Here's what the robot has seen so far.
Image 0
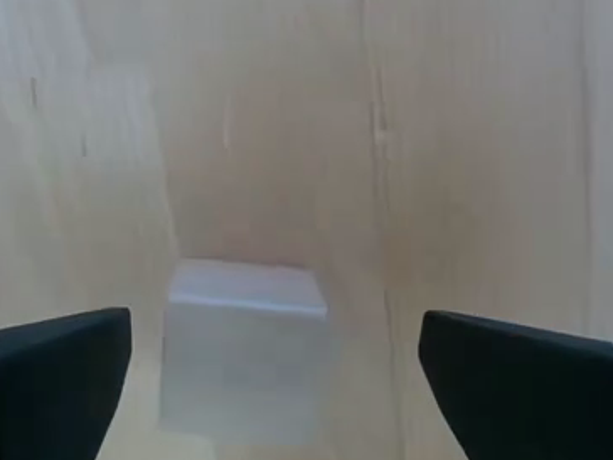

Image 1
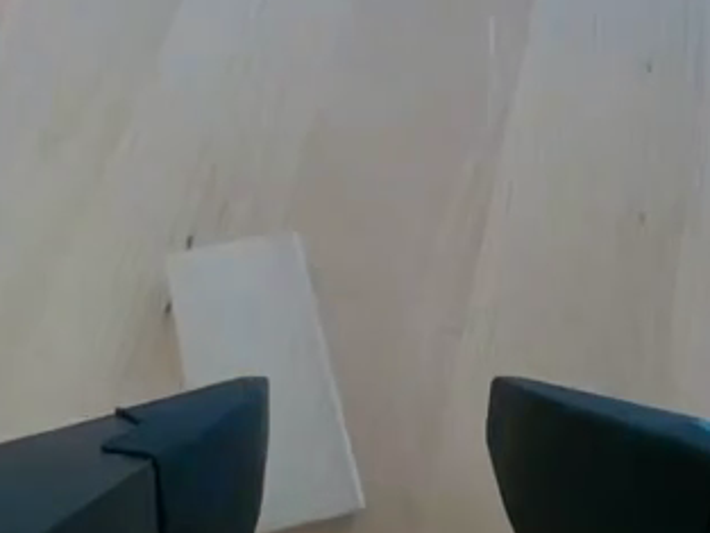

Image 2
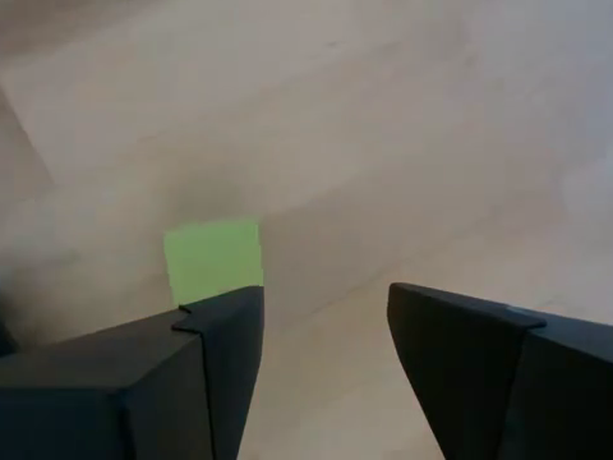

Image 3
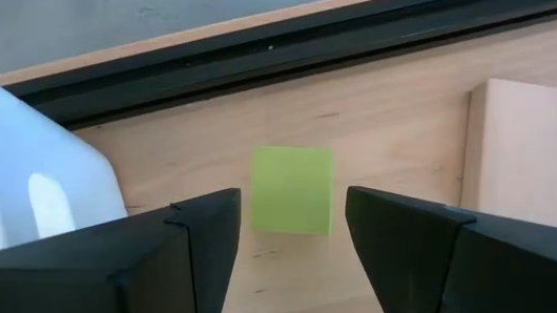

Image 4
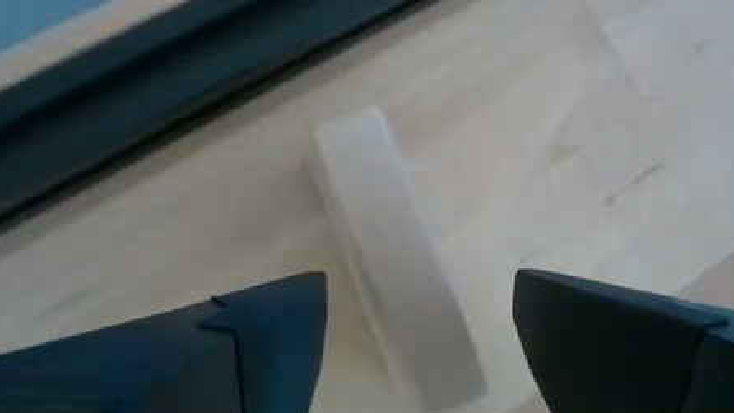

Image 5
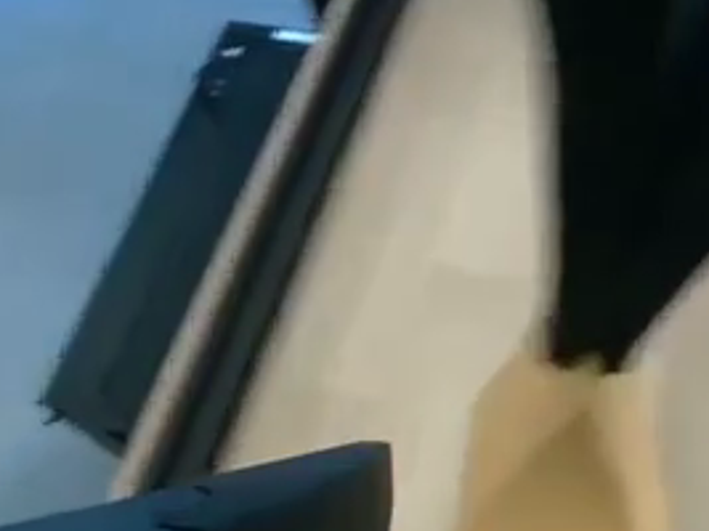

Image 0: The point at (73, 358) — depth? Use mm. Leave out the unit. 77
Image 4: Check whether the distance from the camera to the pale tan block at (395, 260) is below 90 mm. no
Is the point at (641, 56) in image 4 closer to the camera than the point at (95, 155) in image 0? no
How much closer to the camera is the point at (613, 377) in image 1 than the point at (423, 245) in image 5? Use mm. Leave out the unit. 209
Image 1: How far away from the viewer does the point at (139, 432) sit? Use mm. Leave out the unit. 71
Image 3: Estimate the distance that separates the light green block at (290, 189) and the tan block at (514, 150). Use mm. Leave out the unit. 96
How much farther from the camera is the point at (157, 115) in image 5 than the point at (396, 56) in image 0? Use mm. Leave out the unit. 1453
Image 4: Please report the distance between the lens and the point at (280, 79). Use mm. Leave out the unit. 132
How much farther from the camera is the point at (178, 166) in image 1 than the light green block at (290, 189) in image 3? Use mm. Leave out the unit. 62
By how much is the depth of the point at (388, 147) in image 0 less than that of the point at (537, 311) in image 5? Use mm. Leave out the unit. 225
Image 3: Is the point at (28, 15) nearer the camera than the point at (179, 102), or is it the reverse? point at (179, 102)
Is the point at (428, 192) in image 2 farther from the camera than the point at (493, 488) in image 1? yes
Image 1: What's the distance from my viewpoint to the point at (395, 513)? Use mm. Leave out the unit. 152
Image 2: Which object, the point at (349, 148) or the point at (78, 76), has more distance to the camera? point at (349, 148)
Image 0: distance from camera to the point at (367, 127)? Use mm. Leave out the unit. 124
